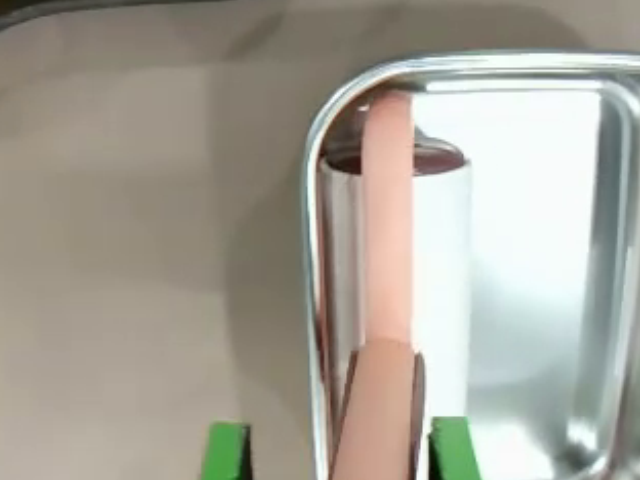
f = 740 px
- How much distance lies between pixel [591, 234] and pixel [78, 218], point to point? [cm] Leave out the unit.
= 17.5
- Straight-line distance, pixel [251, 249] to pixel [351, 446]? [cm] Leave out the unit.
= 11.8
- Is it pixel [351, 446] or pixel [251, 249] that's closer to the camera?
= pixel [351, 446]
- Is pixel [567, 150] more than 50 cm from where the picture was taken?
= No
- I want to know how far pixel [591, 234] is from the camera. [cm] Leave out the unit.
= 24.9
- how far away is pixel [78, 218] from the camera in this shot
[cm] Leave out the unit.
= 23.9
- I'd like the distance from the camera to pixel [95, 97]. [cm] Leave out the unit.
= 22.7
